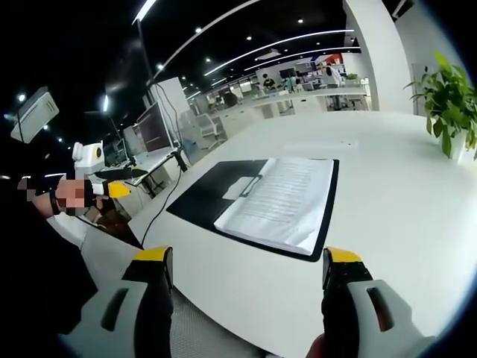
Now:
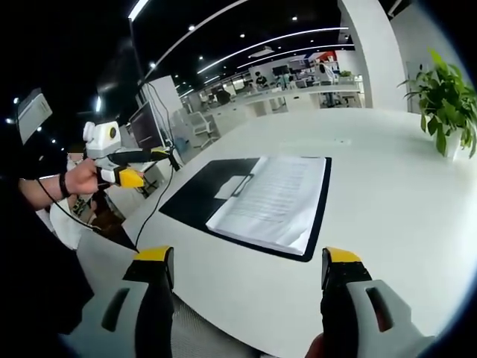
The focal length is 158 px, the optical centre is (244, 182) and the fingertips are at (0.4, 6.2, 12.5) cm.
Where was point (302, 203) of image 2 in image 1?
[310, 204]
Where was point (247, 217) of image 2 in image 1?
[255, 217]
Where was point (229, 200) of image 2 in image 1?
[238, 200]
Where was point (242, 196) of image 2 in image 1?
[250, 197]
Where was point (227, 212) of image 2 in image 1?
[236, 213]
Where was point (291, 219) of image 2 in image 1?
[299, 220]
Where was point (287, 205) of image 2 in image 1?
[295, 206]
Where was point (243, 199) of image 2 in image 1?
[251, 200]
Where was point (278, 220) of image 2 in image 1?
[286, 220]
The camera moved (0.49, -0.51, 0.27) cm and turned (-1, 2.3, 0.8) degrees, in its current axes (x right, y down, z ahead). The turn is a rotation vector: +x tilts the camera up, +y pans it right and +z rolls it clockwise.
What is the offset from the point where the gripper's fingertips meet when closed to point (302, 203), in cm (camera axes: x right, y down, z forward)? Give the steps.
In image 1: (310, 204)
Lens distortion: small
Without the rotation = (310, 204) rotated by (1, -2.3, -0.8) degrees = (303, 200)
Disparity in y = 200 - 203 = -3 px, too small to triangulate
Depth ≈ 29.8 cm
Right of the camera ≈ 11.6 cm
Down from the camera ≈ 4.2 cm
From the fingertips = (right, down, depth) - fingertips = (11.6, 4.2, 29.8) - (0.4, 6.2, 12.5) = (11.2, -2.0, 17.3) cm
Is that point where the fingertips would close? no
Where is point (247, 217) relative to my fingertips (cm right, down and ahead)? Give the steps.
In image 1: (255, 217)
Lens distortion: small
Without the rotation = (255, 217) rotated by (1, -2.3, -0.8) degrees = (249, 214)
Disparity in y = 214 - 217 = -3 px, too small to triangulate
Depth ≈ 31.8 cm
Right of the camera = (x - centre x) · depth / focal length = (247 - 244) · 31.8 / 158 = 0.6 cm
Down from the camera = (y - centre y) · depth / focal length = (217 - 182) · 31.8 / 158 = 7.0 cm
From the fingertips = (right, down, depth) - fingertips = (0.6, 7.0, 31.8) - (0.4, 6.2, 12.5) = (0.2, 0.8, 19.3) cm
Is that point where the fingertips would close? no
